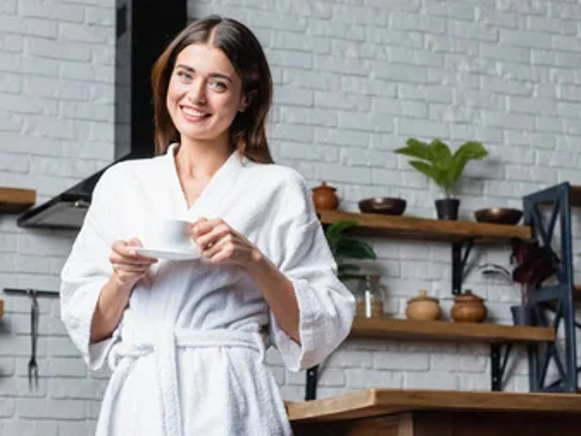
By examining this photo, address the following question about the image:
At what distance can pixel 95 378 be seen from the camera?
16.3 ft

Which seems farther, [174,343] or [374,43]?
[374,43]

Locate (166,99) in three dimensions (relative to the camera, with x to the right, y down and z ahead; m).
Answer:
(-0.18, -0.17, 2.04)

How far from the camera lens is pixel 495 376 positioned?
18.6ft

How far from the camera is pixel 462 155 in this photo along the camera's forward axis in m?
5.52

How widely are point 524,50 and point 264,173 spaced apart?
4.17m

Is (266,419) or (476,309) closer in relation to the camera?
(266,419)

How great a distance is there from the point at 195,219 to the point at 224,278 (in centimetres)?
11

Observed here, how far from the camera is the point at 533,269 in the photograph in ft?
18.4

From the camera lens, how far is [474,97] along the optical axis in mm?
5869

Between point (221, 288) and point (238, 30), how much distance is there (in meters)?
0.36

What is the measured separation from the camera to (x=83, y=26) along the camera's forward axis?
5174 millimetres

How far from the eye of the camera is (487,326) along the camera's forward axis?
17.9 feet

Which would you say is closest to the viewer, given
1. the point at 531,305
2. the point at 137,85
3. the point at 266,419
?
the point at 266,419

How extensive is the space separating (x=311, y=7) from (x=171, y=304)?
3858 mm

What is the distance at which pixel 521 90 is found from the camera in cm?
596

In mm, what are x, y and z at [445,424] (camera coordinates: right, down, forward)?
(249, 332, 2258)

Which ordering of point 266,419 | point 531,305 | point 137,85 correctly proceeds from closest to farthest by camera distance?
point 266,419 → point 137,85 → point 531,305

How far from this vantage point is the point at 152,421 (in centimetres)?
183

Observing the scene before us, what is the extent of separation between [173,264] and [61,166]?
3239 millimetres

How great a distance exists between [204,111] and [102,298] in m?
0.30

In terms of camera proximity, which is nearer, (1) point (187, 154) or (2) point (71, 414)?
(1) point (187, 154)

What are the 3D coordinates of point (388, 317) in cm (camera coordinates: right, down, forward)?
(38, 39, 541)
